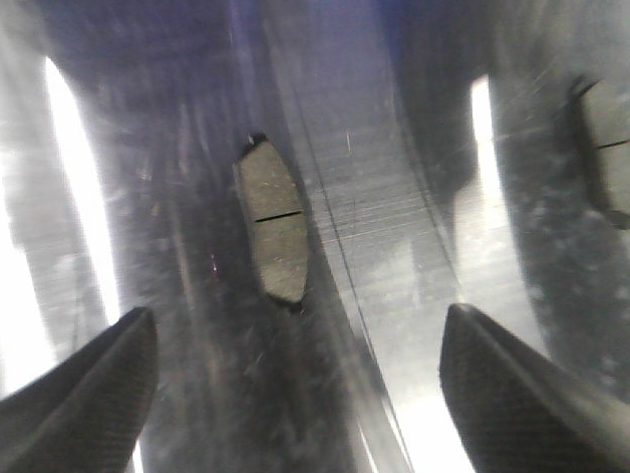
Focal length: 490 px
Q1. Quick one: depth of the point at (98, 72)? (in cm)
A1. 31 centimeters from the camera.

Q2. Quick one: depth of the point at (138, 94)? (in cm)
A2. 31 centimeters from the camera.

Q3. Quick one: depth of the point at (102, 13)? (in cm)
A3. 32 centimeters from the camera.

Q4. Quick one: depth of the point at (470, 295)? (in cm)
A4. 34 centimeters from the camera.

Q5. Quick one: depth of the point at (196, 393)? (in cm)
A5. 30 centimeters from the camera.

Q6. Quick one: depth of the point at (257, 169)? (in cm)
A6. 32 centimeters from the camera.

